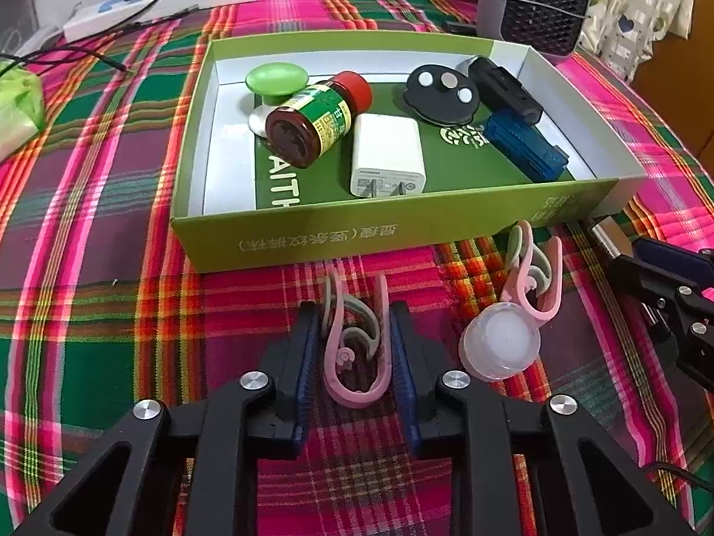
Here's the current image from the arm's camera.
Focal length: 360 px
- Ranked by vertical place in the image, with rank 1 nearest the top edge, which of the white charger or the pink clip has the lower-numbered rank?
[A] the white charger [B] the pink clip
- [A] the white charger
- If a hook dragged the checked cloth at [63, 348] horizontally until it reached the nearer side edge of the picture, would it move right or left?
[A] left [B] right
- [A] left
